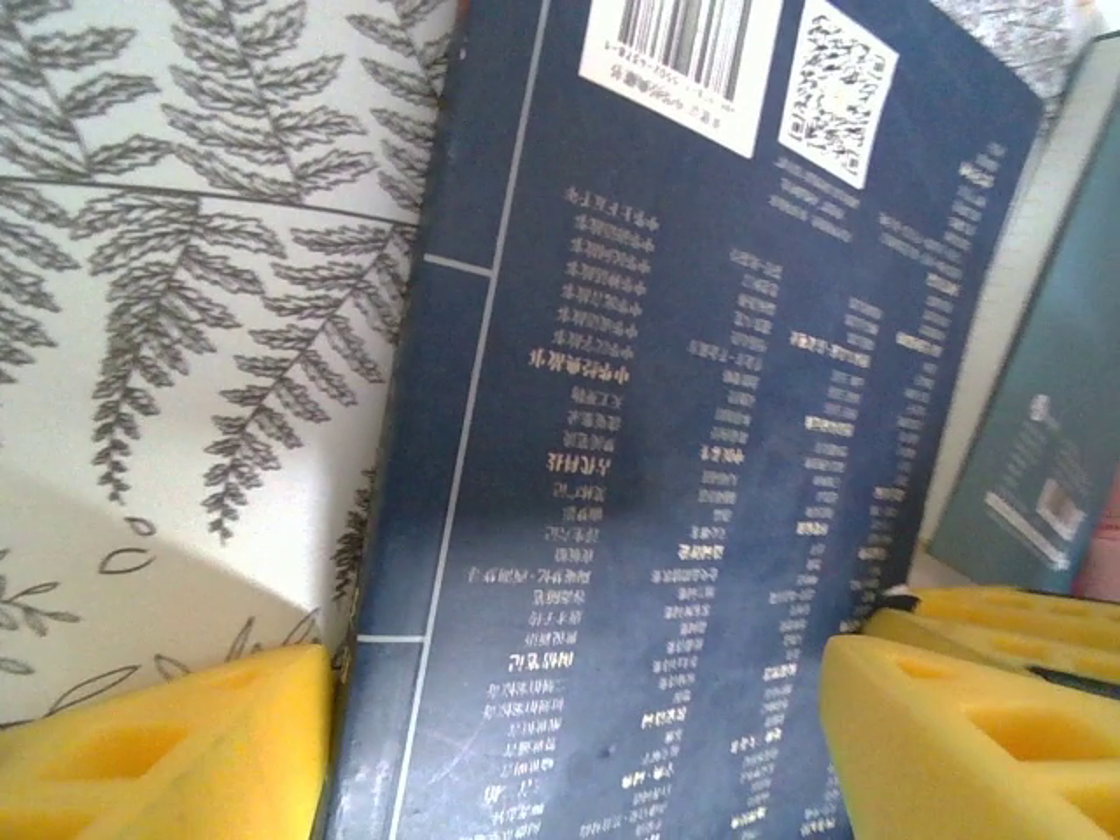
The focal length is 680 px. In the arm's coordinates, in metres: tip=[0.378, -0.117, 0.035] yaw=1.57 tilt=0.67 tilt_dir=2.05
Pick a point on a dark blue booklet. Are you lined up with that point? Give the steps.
Dark blue booklet: pixel (713, 223)
Going straight down, the gripper lands at: (542, 644)
Offset right in the image ≈ 0.032 m
Offset up in the image ≈ 0.062 m
Image right, in the arm's axes = (cos(yaw), sin(yaw)) = (cos(1.57), sin(1.57)) = (0.001, 1.000)
Image up, in the arm's axes = (-sin(yaw), cos(yaw)) = (-1.000, 0.001)
Move = offset right * image right + offset up * image up = 0.032 * (0.001, 1.000) + 0.062 * (-1.000, 0.001) = (-0.062, 0.032) m
New position = tip + move = (0.378, -0.117) + (-0.062, 0.032) = (0.316, -0.085) m
Length of the move = sqrt((-0.062)^2 + 0.032^2) = 0.070 m
Lined up (within 0.02 m)? 0.070 >= 0.02, so no
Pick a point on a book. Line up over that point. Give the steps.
Book: pixel (1028, 497)
Going straight down, the gripper lands at: (542, 644)
Offset right in the image ≈ 0.152 m
Offset up in the image ≈ -0.003 m
Image right, in the arm's axes = (cos(yaw), sin(yaw)) = (cos(1.57), sin(1.57)) = (0.001, 1.000)
Image up, in the arm's axes = (-sin(yaw), cos(yaw)) = (-1.000, 0.001)
Move = offset right * image right + offset up * image up = 0.152 * (0.001, 1.000) + (-0.003) * (-1.000, 0.001) = (0.003, 0.152) m
New position = tip + move = (0.378, -0.117) + (0.003, 0.152) = (0.381, 0.035) m
Length of the move = sqrt(0.003^2 + 0.152^2) = 0.152 m
Already lined up (within 0.02 m)? 0.152 >= 0.02, so no
